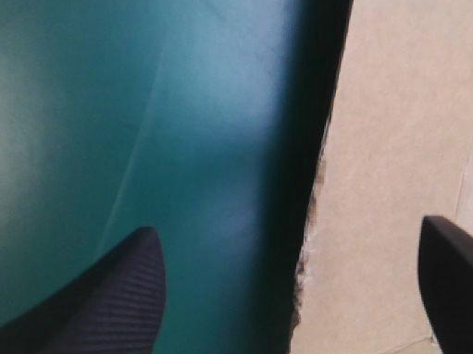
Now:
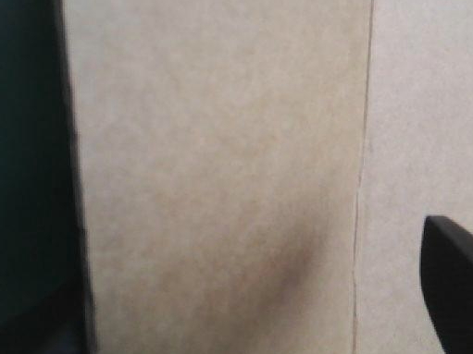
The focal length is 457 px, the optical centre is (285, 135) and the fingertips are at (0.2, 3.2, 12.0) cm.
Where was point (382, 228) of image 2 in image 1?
out of view
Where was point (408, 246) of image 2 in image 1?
out of view
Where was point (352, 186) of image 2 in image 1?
[461, 161]
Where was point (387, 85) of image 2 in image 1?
out of view
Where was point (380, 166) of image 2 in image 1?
out of view
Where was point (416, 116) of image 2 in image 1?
out of view
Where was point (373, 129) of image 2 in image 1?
out of view
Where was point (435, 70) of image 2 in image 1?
out of view
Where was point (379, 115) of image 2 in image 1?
out of view
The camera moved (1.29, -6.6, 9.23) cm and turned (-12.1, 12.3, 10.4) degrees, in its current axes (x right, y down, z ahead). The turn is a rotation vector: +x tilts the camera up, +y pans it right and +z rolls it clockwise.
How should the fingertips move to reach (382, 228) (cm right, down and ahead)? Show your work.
In image 1: out of view, so can't triangulate
Estimated depth ≈ 17.0 cm
Right of the camera = (x − centre x) × depth ÷ focal length = (382 − 285) × 17.0 ÷ 457 = 3.6 cm
Down from the camera = (y − centre y) × depth ÷ focal length = (228 − 135) × 17.0 ÷ 457 = 3.5 cm
Offset = (right, down, depth) − fingertips = (3.6, 3.5, 17.0) − (0.2, 3.2, 12.0) = (3.4, 0.3, 5.0) cm
Between the fingers? no
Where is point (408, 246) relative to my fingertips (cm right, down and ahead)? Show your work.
In image 1: out of view, so can't triangulate
Estimated depth ≈ 18.1 cm
Right of the camera = (x − centre x) × depth ÷ focal length = (408 − 285) × 18.1 ÷ 457 = 4.9 cm
Down from the camera = (y − centre y) × depth ÷ focal length = (246 − 135) × 18.1 ÷ 457 = 4.4 cm
Offset = (right, down, depth) − fingertips = (4.9, 4.4, 18.1) − (0.2, 3.2, 12.0) = (4.7, 1.2, 6.1) cm
Between the fingers? no
